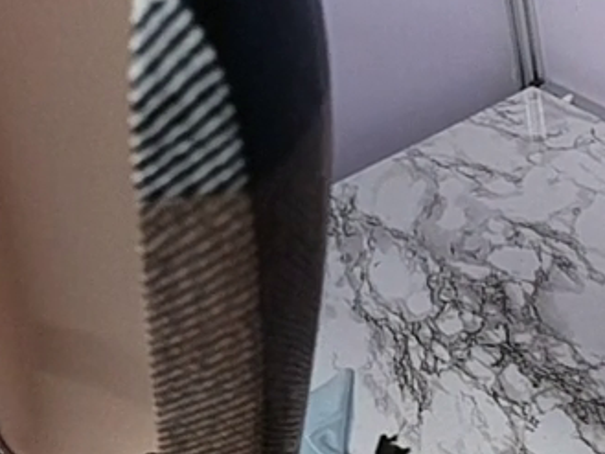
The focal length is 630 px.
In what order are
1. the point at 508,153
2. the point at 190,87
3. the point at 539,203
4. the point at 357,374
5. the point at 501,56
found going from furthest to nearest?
the point at 501,56 → the point at 508,153 → the point at 539,203 → the point at 357,374 → the point at 190,87

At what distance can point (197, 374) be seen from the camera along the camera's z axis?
6.2 cm

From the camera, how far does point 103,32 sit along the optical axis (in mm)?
101

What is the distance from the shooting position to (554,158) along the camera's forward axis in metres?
0.703

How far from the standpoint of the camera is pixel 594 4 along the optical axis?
70.1cm

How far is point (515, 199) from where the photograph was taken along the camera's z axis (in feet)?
2.193

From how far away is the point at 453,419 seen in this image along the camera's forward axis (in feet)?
1.572

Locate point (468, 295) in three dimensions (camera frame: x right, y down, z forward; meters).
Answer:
(0.155, 0.065, 0.582)

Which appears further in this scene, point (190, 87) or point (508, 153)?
point (508, 153)

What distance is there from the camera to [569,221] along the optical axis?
0.616 meters

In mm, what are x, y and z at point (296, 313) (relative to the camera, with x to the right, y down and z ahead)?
(-1, 9, 65)

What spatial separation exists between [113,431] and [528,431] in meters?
0.383

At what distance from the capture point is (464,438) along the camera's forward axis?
46.2cm

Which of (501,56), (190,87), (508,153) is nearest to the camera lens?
(190,87)

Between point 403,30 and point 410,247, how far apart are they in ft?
1.023

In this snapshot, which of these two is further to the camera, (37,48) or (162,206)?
(37,48)

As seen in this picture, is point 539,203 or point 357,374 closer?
point 357,374

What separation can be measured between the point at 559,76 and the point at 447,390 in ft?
1.781

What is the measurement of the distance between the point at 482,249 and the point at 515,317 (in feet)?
0.332

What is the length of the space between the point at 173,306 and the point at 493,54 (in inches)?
35.54

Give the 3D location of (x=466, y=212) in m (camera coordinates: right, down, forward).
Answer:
(0.178, -0.014, 0.676)

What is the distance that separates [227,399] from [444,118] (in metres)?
0.868

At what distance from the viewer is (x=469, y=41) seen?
84.7 cm
